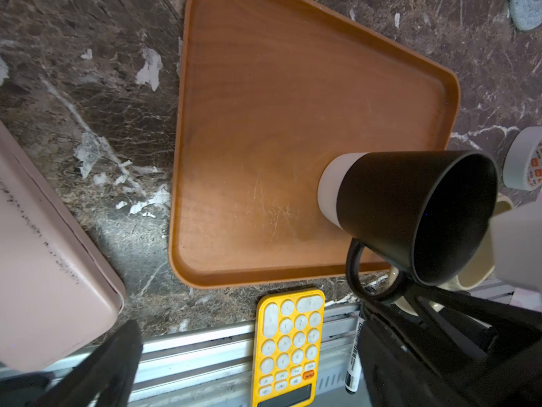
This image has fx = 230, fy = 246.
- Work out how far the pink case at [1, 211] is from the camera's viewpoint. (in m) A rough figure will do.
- Close to 0.10 metres.
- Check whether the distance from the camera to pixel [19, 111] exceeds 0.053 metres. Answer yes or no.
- yes
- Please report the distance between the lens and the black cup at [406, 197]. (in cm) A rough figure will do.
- Estimated at 15 centimetres.
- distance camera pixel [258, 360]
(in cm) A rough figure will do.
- The depth is 24 centimetres.
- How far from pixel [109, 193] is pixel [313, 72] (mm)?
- It's about 187 millimetres.
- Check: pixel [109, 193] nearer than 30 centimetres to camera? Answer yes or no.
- yes
